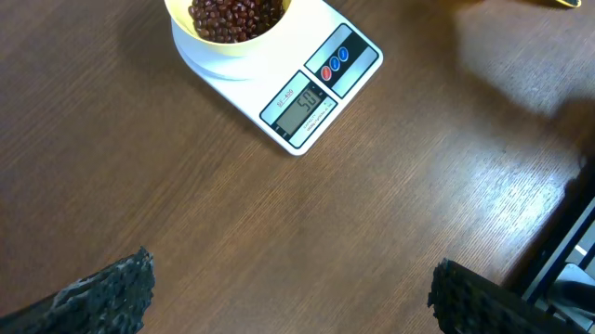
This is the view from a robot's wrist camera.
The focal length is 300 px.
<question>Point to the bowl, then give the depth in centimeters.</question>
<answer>[232, 20], 30.0 centimetres</answer>
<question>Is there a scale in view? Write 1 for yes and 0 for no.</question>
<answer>1</answer>
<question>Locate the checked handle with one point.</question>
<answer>I can't tell, because I don't see any checked handle.</answer>
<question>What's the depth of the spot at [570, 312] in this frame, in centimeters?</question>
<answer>30.0 centimetres</answer>
